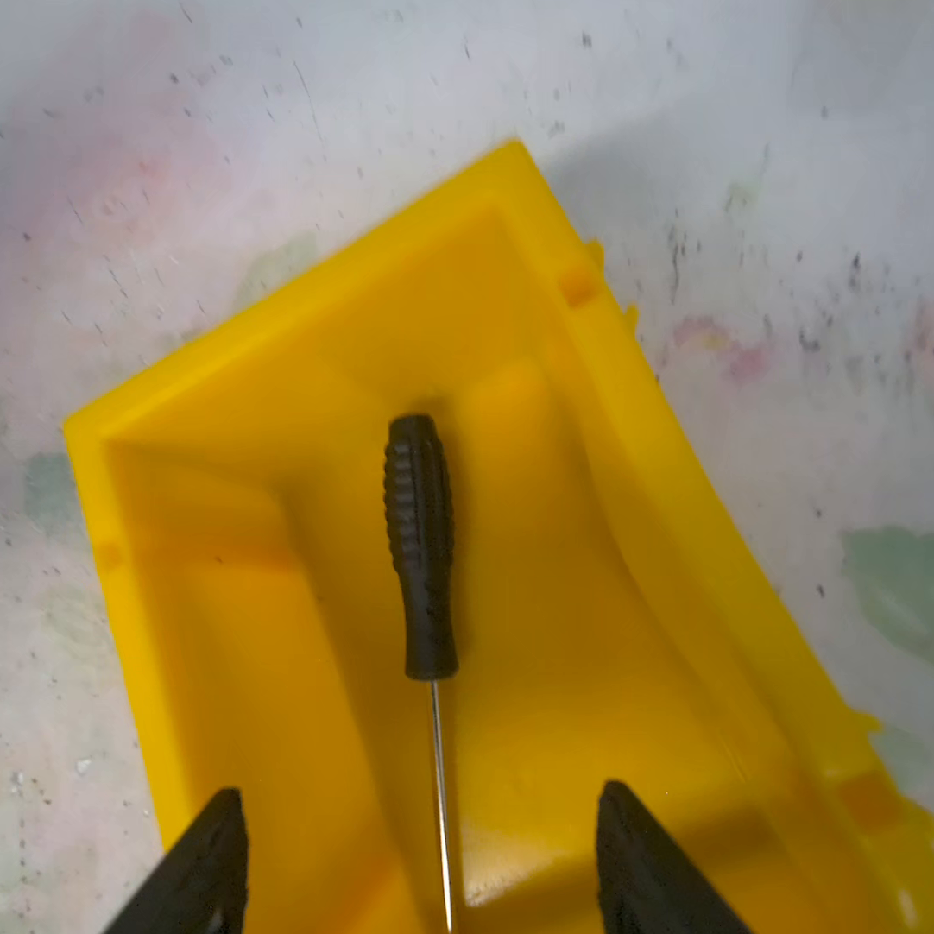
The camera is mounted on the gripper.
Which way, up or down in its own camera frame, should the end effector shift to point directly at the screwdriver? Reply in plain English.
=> To point straight at the screwdriver, the robot's hand shifts in its camera picture up.
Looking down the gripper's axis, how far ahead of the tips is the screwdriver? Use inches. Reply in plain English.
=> Projected onto the approach axis, the distance from the fingertips to the screwdriver comes to 3.2 inches.
